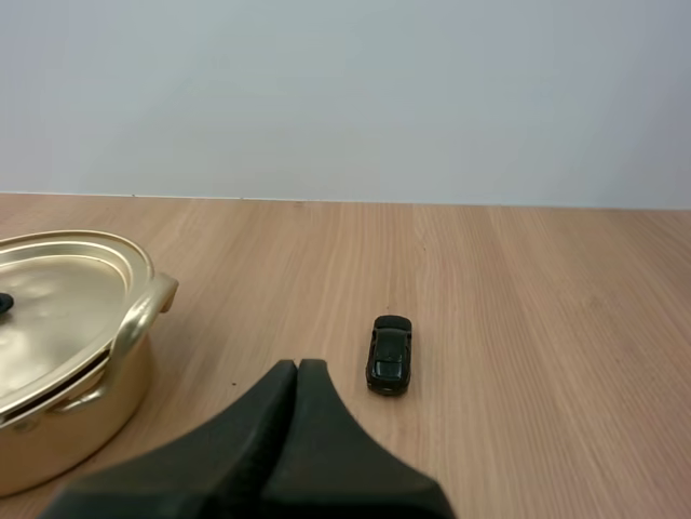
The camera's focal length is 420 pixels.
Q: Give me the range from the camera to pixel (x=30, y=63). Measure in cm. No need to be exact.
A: around 43 cm
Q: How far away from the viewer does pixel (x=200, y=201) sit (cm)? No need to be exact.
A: around 50 cm
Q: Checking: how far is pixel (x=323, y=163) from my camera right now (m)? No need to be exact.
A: around 0.47 m
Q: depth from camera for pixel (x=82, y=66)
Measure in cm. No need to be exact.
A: around 43 cm
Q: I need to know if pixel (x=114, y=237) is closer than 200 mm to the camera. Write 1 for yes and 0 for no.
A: 0
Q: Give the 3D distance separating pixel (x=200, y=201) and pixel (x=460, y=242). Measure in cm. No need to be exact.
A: around 30 cm
